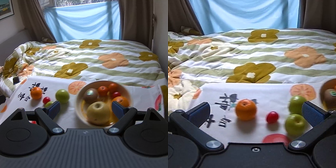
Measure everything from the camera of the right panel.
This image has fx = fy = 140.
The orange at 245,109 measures 5.6 cm across.
